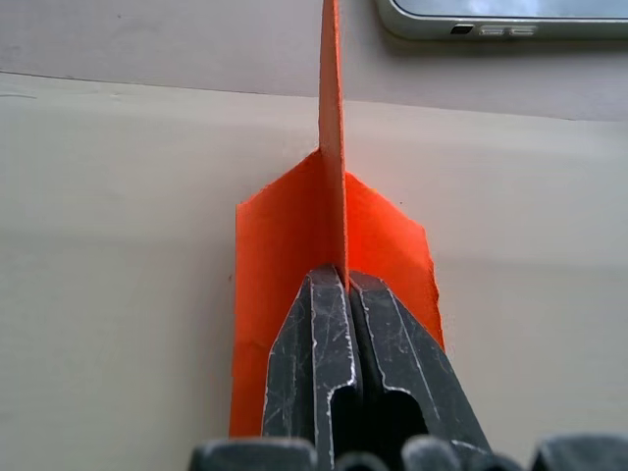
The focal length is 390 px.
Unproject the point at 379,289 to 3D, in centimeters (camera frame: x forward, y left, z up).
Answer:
(7.9, -1.3, -1.2)

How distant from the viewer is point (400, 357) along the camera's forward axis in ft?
0.206

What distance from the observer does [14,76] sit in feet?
0.517

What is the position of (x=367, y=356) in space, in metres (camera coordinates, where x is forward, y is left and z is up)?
(0.063, -0.009, -0.020)

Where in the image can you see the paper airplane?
(285, 236)

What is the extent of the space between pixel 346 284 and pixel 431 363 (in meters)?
0.024

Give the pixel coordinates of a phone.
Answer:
(501,11)

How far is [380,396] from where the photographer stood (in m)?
0.058

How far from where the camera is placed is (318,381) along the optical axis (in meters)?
0.058

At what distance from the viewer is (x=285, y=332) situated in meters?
0.070

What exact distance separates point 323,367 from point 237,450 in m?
0.017

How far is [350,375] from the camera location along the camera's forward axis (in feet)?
0.192

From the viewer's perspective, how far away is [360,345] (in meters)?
0.065

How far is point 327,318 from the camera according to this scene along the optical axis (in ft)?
0.226
